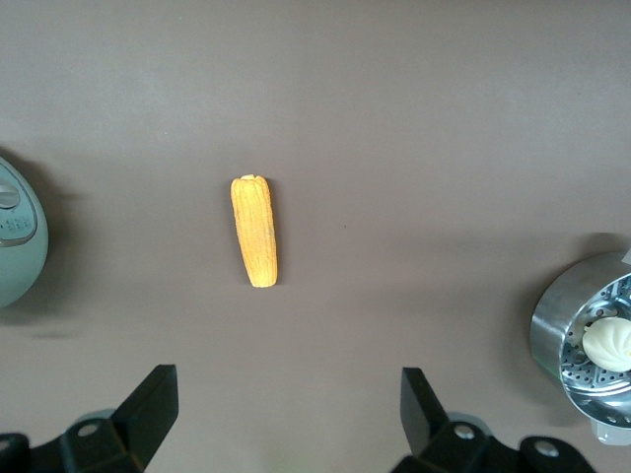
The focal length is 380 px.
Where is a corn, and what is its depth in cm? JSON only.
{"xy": [254, 232], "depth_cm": 50.0}
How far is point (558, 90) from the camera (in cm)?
50.0
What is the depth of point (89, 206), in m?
0.539
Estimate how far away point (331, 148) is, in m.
0.519
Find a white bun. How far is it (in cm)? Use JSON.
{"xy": [609, 342], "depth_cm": 54.0}
